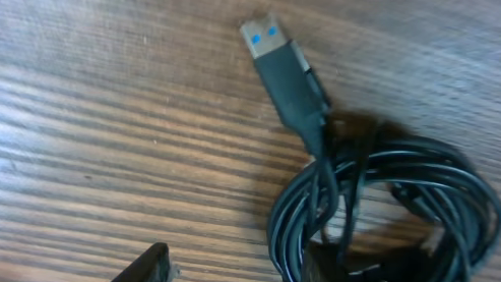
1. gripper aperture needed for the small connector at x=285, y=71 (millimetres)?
About 18 millimetres.
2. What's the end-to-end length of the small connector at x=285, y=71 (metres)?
About 0.054 metres.
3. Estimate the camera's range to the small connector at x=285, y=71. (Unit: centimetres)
About 11.8 centimetres.
